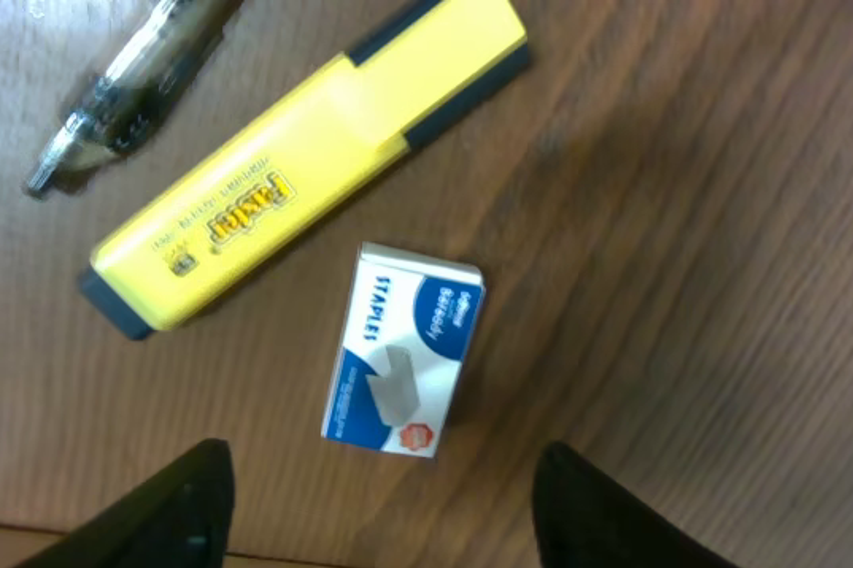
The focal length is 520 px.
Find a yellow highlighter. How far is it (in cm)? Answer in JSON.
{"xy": [397, 88], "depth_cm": 10.7}
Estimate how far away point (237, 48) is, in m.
0.117
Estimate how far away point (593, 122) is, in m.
0.128
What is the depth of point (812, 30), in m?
0.124
